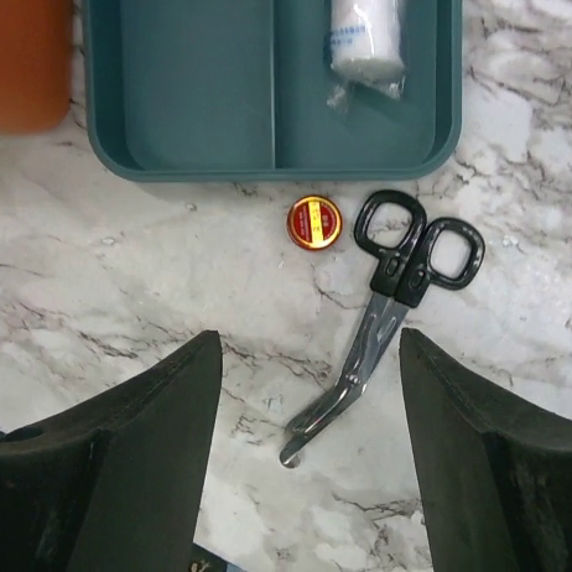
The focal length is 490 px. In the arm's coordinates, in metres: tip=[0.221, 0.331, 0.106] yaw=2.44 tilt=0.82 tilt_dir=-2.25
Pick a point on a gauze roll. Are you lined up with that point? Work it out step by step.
Gauze roll: at (365, 3)
Where the gripper would land if it went straight down: (320, 309)
Offset right in the picture ≈ 0.021 m
Offset up in the picture ≈ 0.127 m
Picture right, in the arm's axes = (cos(yaw), sin(yaw)) = (cos(2.44), sin(2.44)) = (-0.764, 0.645)
Picture up, in the arm's axes = (-sin(yaw), cos(yaw)) = (-0.645, -0.764)
Move = offset right × picture right + offset up × picture up = 0.021 × (-0.764, 0.645) + 0.127 × (-0.645, -0.764) = (-0.098, -0.083) m
Goal = tip + move = (0.221, 0.331) + (-0.098, -0.083) = (0.123, 0.248) m
Distance to move = √((-0.098)² + (-0.083)²) = 0.128 m
Lined up (within 0.02 m)? 0.128 ≥ 0.02, so no
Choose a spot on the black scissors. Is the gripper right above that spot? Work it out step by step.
Black scissors: at (404, 275)
Where the gripper would land if it went straight down: (320, 309)
Offset right in the picture ≈ 0.040 m
Offset up in the picture ≈ 0.017 m
Picture right, in the arm's axes = (cos(yaw), sin(yaw)) = (cos(2.44), sin(2.44)) = (-0.764, 0.645)
Picture up, in the arm's axes = (-sin(yaw), cos(yaw)) = (-0.645, -0.764)
Move = offset right × picture right + offset up × picture up = 0.040 × (-0.764, 0.645) + 0.017 × (-0.645, -0.764) = (-0.042, 0.013) m
Goal = tip + move = (0.221, 0.331) + (-0.042, 0.013) = (0.179, 0.344) m
Distance to move = √((-0.042)² + 0.013²) = 0.044 m
Lined up (within 0.02 m)? 0.044 ≥ 0.02, so no
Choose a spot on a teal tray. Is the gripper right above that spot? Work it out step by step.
Teal tray: at (211, 82)
Where the gripper would land if it went straight down: (320, 309)
Offset right in the picture ≈ -0.049 m
Offset up in the picture ≈ 0.108 m
Picture right, in the arm's axes = (cos(yaw), sin(yaw)) = (cos(2.44), sin(2.44)) = (-0.764, 0.645)
Picture up, in the arm's axes = (-sin(yaw), cos(yaw)) = (-0.645, -0.764)
Move = offset right × picture right + offset up × picture up = -0.049 × (-0.764, 0.645) + 0.108 × (-0.645, -0.764) = (-0.032, -0.114) m
Goal = tip + move = (0.221, 0.331) + (-0.032, -0.114) = (0.189, 0.217) m
Distance to move = √((-0.032)² + (-0.114)²) = 0.118 m
Lined up (within 0.02 m)? 0.118 ≥ 0.02, so no
